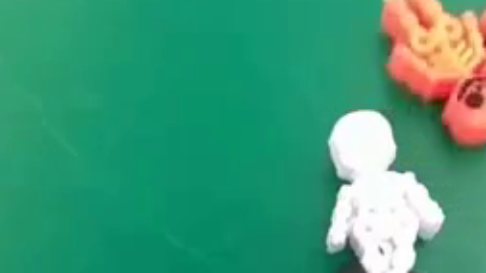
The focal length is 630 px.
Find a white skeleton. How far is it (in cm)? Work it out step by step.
Location: (381, 204)
Edges: (329, 228), (414, 176)
Apparent size = √((414 - 329)² + (228 - 176)²) = 100 px
Real size ≈ 1.9 cm
Depth = focal length · real size / apparent size = 630 · 1.9 / 100 = 12.0 cm
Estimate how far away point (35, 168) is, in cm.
13.1
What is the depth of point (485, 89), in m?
0.124
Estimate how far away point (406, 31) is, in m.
0.132
